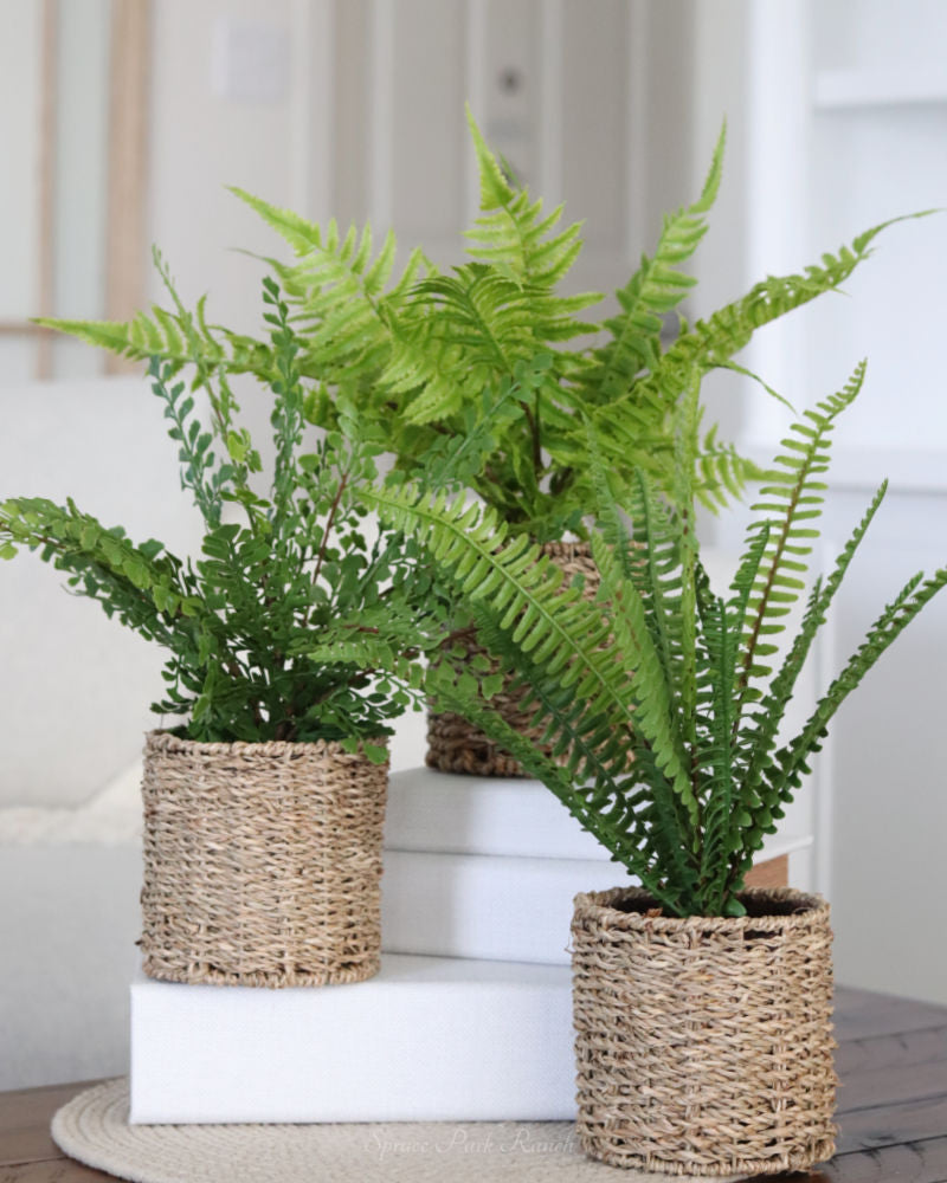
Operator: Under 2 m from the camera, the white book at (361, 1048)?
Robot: Yes.
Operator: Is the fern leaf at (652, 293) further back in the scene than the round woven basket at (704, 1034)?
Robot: Yes.
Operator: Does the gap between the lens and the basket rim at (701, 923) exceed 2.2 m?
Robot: No.
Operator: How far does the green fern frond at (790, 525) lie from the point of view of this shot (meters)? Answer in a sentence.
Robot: Judging by eye, the green fern frond at (790, 525) is 1.27 m from the camera.
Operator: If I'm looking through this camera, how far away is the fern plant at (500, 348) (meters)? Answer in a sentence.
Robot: Measured from the camera, the fern plant at (500, 348) is 1.25 m away.
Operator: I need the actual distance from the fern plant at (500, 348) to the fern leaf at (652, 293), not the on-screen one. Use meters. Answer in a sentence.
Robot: The real-world distance between the fern plant at (500, 348) and the fern leaf at (652, 293) is approximately 0.11 m.
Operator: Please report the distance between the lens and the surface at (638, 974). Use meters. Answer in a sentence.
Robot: In camera coordinates, the surface at (638, 974) has a depth of 1.14 m.
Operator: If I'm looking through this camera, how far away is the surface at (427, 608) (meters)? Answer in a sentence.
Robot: From where the picture was taken, the surface at (427, 608) is about 1.19 m away.
